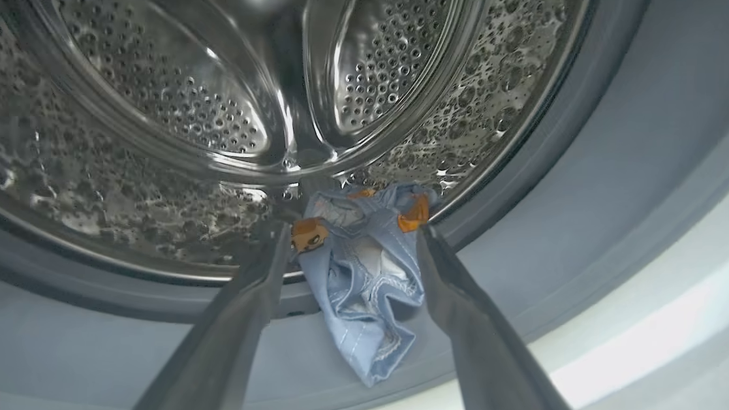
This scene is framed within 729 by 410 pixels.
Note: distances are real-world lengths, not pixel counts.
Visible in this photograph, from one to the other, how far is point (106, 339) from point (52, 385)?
0.103 ft

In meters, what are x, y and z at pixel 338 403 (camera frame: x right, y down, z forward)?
(-0.014, 0.111, 0.180)

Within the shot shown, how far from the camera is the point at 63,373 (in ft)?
0.470

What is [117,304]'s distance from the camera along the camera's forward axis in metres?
0.184

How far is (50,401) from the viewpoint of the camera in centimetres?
13.4

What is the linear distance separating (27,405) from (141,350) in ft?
0.172

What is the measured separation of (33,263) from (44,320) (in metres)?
0.032

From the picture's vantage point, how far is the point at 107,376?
15.6 cm

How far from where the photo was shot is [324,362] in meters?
0.193

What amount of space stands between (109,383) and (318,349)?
0.352 ft

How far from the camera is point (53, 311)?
0.510 ft

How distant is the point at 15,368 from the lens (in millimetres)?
129

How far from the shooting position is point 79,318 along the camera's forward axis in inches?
6.44

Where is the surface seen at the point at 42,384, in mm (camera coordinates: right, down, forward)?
(-143, 80, 134)
